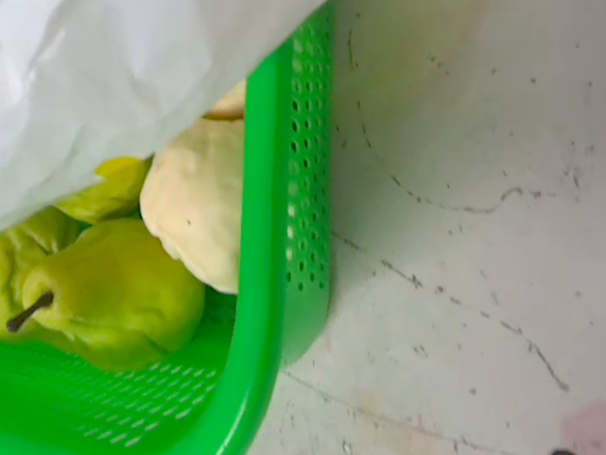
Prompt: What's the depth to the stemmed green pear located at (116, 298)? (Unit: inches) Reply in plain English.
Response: Along the camera's viewing axis, the stemmed green pear located at (116, 298) is 9.6 inches out.

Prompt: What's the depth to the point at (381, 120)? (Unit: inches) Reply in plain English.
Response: Along the camera's viewing axis, the point at (381, 120) is 9.8 inches out.

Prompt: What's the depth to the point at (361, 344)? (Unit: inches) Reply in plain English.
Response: Along the camera's viewing axis, the point at (361, 344) is 9.8 inches out.

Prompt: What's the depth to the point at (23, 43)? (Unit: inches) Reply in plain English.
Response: Along the camera's viewing axis, the point at (23, 43) is 4.5 inches out.

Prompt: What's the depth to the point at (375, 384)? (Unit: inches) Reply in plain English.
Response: Along the camera's viewing axis, the point at (375, 384) is 9.7 inches out.

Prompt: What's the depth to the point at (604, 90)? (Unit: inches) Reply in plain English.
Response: Along the camera's viewing axis, the point at (604, 90) is 8.1 inches out.

